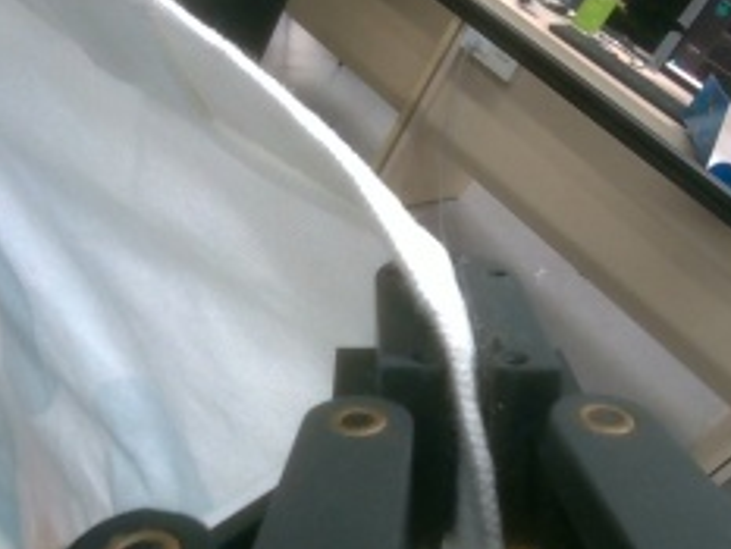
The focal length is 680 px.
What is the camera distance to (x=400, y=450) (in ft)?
0.220

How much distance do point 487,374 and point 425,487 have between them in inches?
0.63

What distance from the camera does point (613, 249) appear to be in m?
1.631

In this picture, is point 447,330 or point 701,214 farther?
point 701,214

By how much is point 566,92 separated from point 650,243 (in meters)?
0.404

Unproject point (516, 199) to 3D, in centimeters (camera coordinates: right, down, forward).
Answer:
(39.0, -19.4, 175.3)

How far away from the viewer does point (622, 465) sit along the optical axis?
0.208ft

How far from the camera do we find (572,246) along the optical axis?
1.693m

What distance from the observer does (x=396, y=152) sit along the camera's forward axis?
191.1 cm

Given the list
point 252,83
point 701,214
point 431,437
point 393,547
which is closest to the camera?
point 393,547

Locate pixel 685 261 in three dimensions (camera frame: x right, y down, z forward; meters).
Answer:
(0.728, -0.029, 1.535)

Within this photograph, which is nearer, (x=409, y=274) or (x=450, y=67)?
(x=409, y=274)

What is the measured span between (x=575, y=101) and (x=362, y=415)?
5.031 ft

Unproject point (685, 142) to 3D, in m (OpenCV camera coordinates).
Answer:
(0.691, -0.284, 1.451)

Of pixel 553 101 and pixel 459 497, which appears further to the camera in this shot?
pixel 553 101

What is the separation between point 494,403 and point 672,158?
146.0 centimetres

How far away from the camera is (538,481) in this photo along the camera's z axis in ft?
0.252

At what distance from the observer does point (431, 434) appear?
82 mm

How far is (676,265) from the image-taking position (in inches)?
61.02

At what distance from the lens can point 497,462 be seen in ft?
0.264

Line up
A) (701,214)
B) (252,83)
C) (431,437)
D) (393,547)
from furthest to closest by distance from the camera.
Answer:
(701,214) > (252,83) > (431,437) > (393,547)

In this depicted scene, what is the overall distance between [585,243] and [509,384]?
5.509ft

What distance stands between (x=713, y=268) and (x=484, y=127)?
643 millimetres
